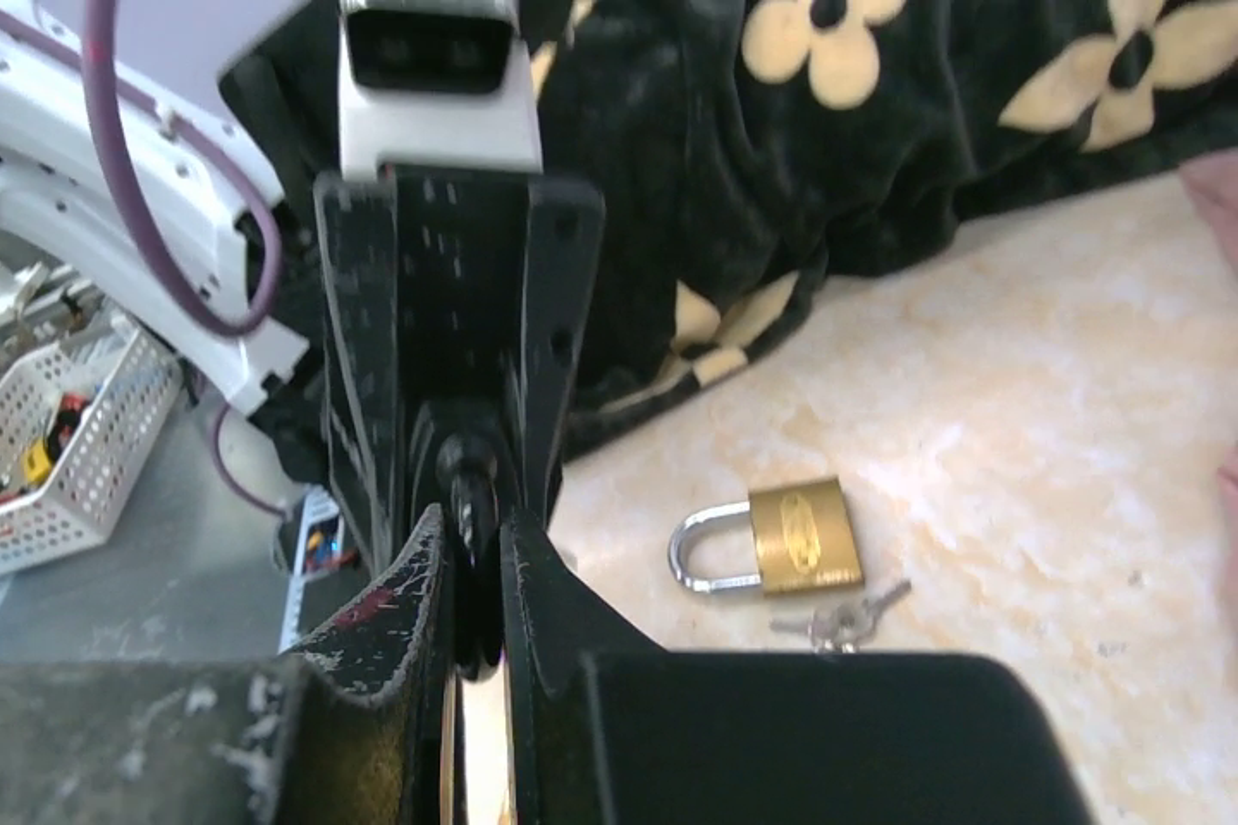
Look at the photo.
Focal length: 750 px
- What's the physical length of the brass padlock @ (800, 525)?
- 9.9 cm
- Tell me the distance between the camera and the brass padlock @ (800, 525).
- 40.4 cm
